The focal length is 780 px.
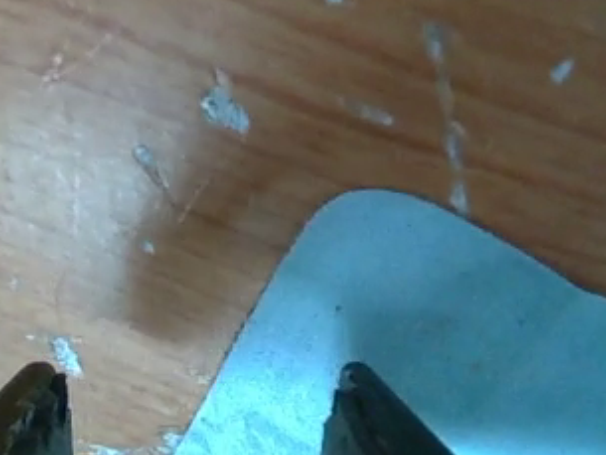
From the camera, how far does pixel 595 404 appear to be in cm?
9.9

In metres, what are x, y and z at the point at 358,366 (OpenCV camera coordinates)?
(0.006, 0.016, 0.094)

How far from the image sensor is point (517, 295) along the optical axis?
9.4 cm

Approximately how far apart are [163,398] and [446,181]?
0.168 feet

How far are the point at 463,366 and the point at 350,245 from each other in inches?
0.80

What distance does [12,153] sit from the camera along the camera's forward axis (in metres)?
0.10

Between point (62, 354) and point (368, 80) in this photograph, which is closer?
point (368, 80)

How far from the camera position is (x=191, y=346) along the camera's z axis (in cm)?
10.7

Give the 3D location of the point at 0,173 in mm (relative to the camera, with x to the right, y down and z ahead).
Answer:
(-40, -7, 99)

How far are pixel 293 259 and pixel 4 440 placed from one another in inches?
1.56

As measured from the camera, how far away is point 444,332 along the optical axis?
0.10 metres

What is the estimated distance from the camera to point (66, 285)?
106 mm

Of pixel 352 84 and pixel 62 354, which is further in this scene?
pixel 62 354

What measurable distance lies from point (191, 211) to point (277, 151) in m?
0.01

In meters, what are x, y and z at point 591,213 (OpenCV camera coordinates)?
(0.030, -0.002, 0.088)

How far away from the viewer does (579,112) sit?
0.272 ft

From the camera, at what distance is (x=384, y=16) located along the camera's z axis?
0.267 feet

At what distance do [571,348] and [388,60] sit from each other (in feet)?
0.13

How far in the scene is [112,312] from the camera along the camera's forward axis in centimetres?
10.6
